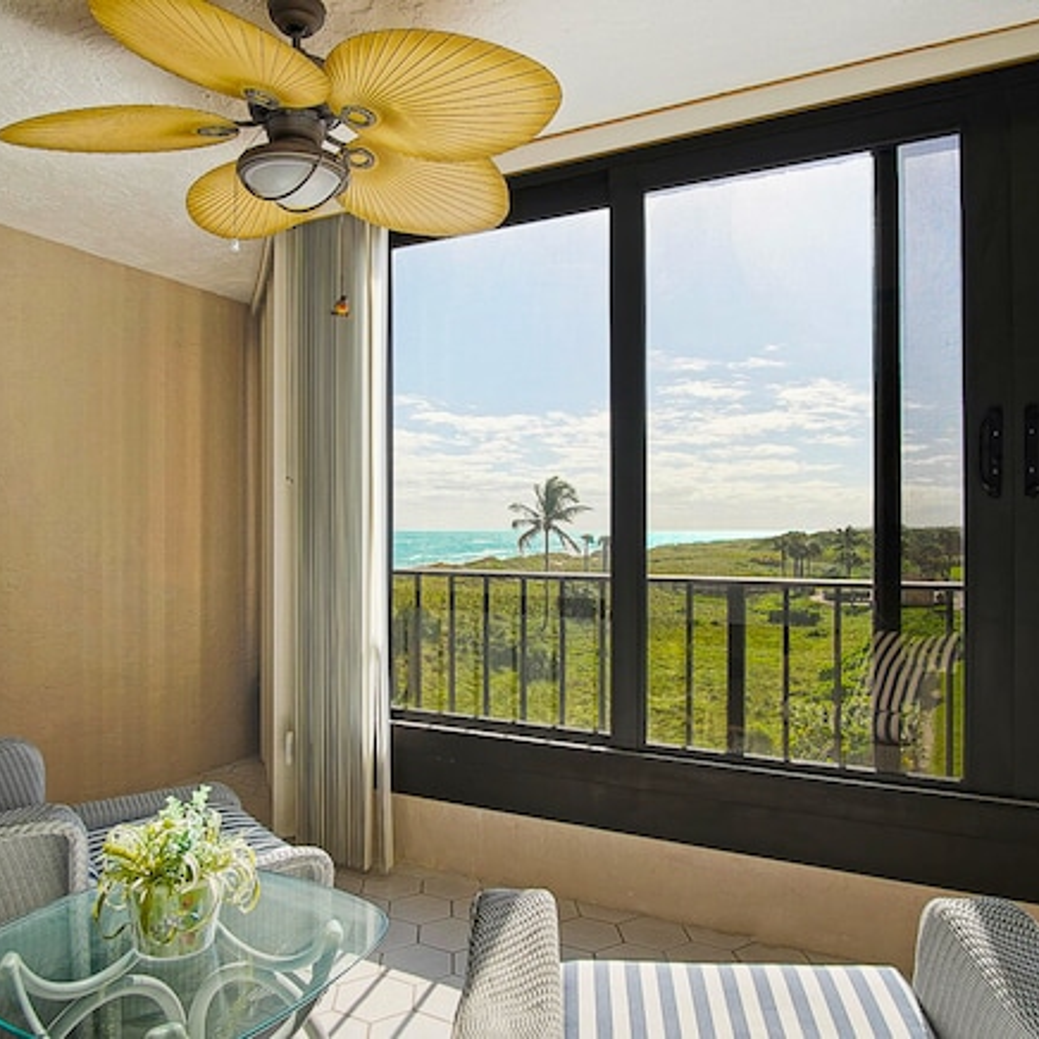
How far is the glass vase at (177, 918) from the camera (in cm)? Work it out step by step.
Edge pixels: (130, 910), (220, 910)
Actual size ≈ 15.8 cm
Size in pixels = 220 - 130 = 90 px
Focal length ≈ 840 px
Distance = focal length * actual size / size in pixels = 840 * 15.8 / 90 = 147.5 cm
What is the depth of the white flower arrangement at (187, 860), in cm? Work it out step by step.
Edge pixels: (92, 914), (224, 826)
Actual size ≈ 27.8 cm
Size in pixels = sqrt((224 - 92)^2 + (914 - 826)^2) = 159 px
Distance = focal length * actual size / size in pixels = 840 * 27.8 / 159 = 146.9 cm
